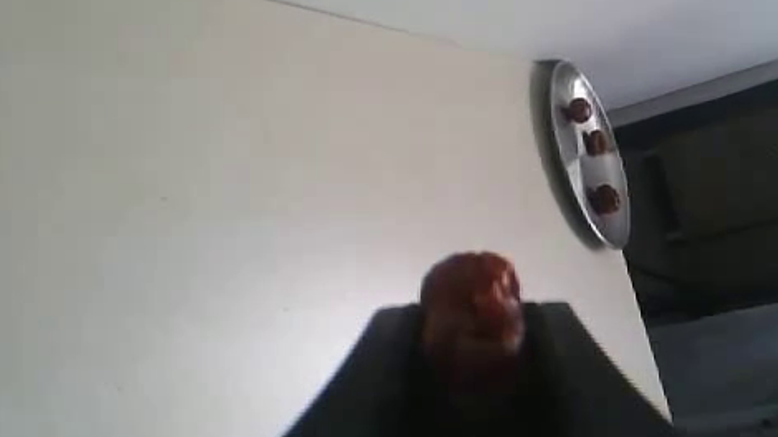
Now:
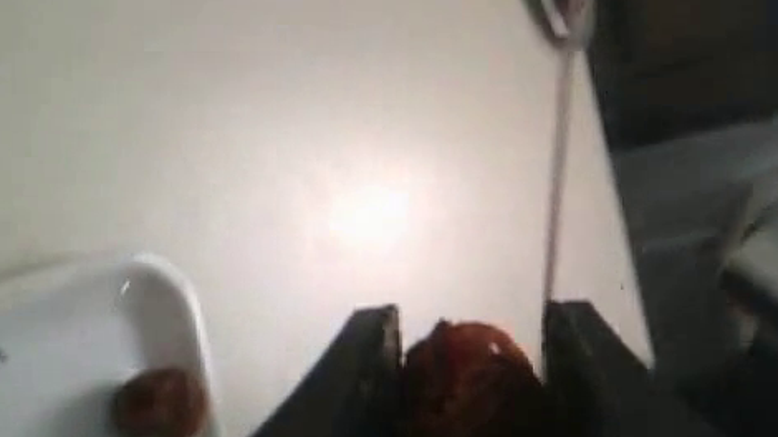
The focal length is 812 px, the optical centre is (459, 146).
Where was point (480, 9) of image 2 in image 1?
[519, 218]
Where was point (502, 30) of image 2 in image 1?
[540, 235]
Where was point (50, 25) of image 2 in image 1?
[156, 288]
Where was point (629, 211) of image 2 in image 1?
[679, 391]
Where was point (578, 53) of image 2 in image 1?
[615, 252]
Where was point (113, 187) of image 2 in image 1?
[196, 429]
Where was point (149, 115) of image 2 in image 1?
[229, 357]
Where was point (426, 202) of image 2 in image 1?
hidden
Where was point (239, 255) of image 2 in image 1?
out of view
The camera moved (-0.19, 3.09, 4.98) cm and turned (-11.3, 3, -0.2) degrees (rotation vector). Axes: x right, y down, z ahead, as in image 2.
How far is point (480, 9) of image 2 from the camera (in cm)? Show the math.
In image 1: (519, 218)
Lens distortion: small
With the camera's turn undone = (519, 218) rotated by (11.3, -3, 0.2) degrees = (476, 57)
Disparity in y = 57 - 9 = 48 px
Pixels from centre = 57 - 146 = -89 px
Depth = (focal length * move down - pixels from centre * move ahead) / disparity = (812 * 3.09 - (-89) * 4.98) / 48 = (2509.08 - (-443.22)) / 48 = 2952.3 / 48 = 61.5 cm
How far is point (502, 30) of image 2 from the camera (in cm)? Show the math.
In image 1: (540, 235)
Lens distortion: small
With the camera's turn undone = (540, 235) rotated by (11.3, -3, 0.2) degrees = (497, 74)
Disparity in y = 74 - 30 = 44 px
Pixels from centre = 74 - 146 = -72 px
Depth = (focal length * move down - pixels from centre * move ahead) / disparity = (812 * 3.09 - (-72) * 4.98) / 44 = (2509.08 - (-358.56)) / 44 = 2867.64 / 44 = 65.2 cm
